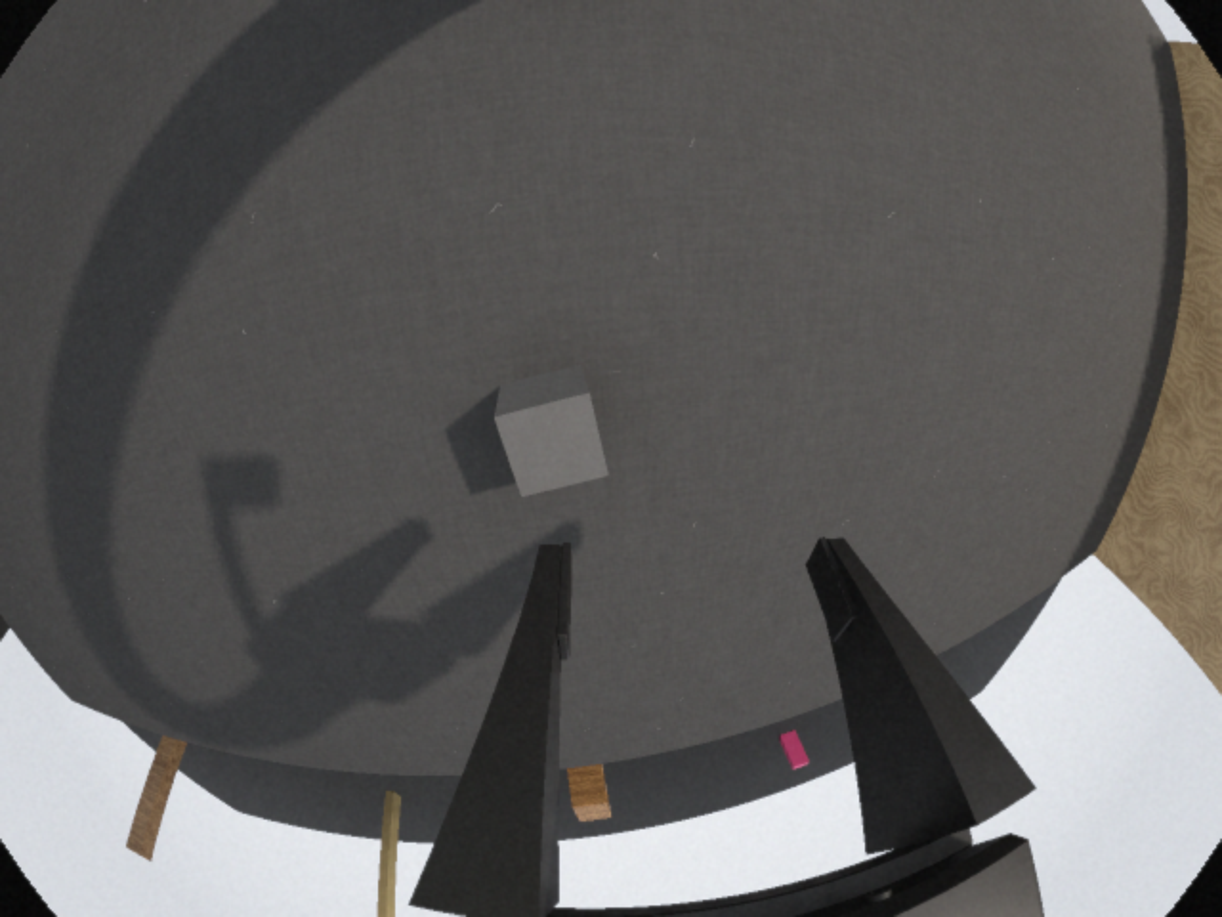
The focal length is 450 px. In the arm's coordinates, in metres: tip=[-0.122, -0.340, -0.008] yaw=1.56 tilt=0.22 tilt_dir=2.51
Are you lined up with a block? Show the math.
Block: at (550, 430)
Spot straight below the gripper: (636, 429)
Offset right in the picture ≈ -0.039 m
Offset up in the picture ≈ 0.017 m
Picture right, in the arm's axes = (cos(yaw), sin(yaw)) = (cos(1.56), sin(1.56)) = (0.011, 1.000)
Picture up, in the arm's axes = (-sin(yaw), cos(yaw)) = (-1.000, 0.011)
Move = offset right × picture right + offset up × picture up = -0.039 × (0.011, 1.000) + 0.017 × (-1.000, 0.011) = (-0.017, -0.039) m
New position = tip + move = (-0.122, -0.340) + (-0.017, -0.039) = (-0.139, -0.379) m
Distance to move = √((-0.017)² + (-0.039)²) = 0.043 m
Lined up (within 0.02 m)? 0.043 ≥ 0.02, so no
